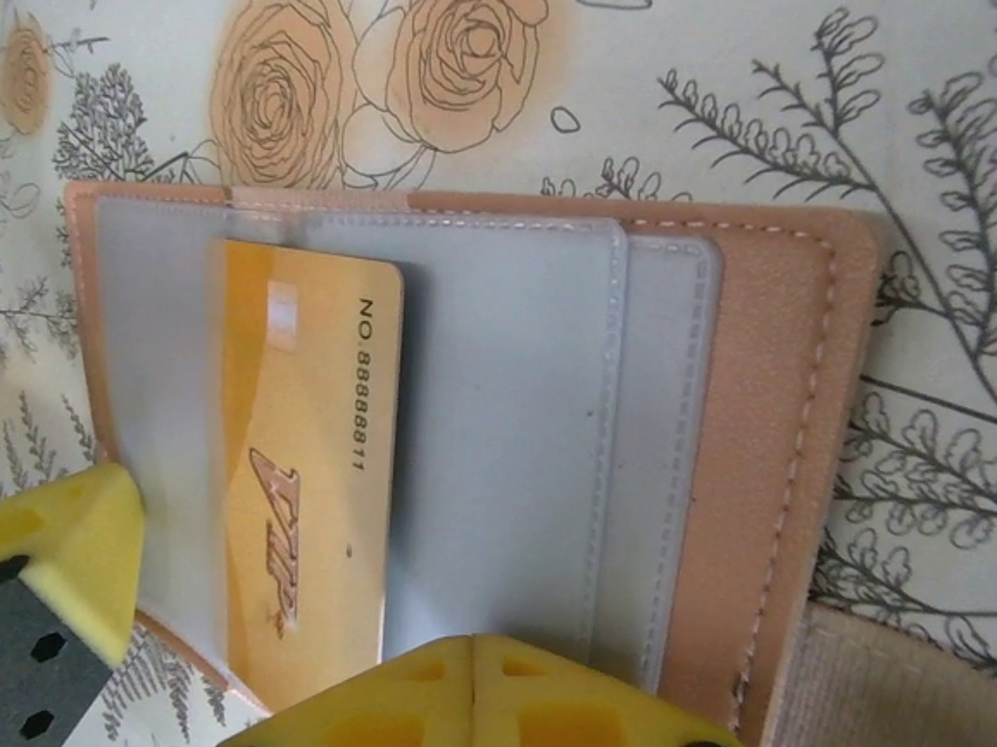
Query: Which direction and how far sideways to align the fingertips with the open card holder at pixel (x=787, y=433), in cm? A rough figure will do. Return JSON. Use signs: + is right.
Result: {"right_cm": 3}
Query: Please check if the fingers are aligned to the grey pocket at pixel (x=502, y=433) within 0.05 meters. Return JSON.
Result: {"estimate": true}
